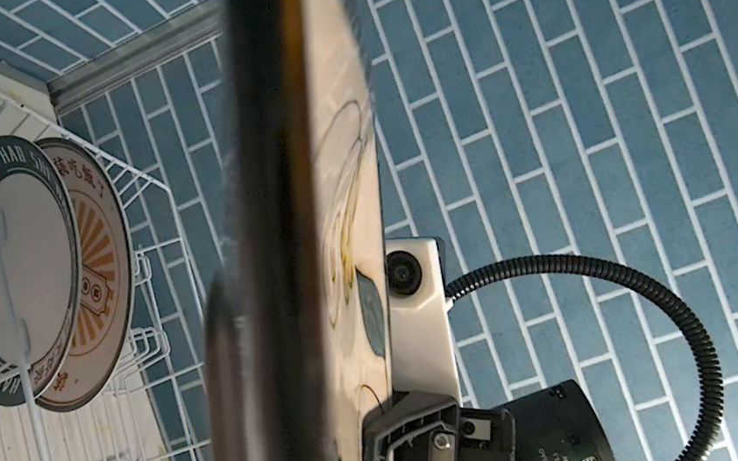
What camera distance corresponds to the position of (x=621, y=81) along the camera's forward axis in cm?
74.1

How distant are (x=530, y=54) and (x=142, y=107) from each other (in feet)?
1.62

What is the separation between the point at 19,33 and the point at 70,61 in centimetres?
10.7

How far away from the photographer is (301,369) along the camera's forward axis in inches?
2.17

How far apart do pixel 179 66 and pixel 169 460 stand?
476mm

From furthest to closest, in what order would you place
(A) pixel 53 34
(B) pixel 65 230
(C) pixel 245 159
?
1. (A) pixel 53 34
2. (B) pixel 65 230
3. (C) pixel 245 159

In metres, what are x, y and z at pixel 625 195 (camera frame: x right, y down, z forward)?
(0.284, -0.031, 0.735)

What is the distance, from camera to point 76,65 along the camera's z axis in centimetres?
74.7

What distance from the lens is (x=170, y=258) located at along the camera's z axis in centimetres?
75.8

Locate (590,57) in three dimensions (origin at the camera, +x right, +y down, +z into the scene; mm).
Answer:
(244, -180, 745)

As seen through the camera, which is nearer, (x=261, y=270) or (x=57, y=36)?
(x=261, y=270)

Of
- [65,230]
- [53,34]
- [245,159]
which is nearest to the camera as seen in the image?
[245,159]

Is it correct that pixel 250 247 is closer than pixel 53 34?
Yes

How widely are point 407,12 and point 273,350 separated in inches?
29.54

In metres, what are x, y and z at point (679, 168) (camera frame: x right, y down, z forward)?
(0.338, -0.059, 0.733)

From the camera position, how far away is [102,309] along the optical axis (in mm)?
399

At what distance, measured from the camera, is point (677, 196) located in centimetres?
73.2

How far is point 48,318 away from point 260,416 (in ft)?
1.25

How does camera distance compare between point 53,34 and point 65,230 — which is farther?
point 53,34

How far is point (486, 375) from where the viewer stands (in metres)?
0.74

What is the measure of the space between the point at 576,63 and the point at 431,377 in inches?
22.35

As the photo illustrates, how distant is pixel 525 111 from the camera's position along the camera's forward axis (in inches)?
29.38

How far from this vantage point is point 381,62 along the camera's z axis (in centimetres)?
75.8
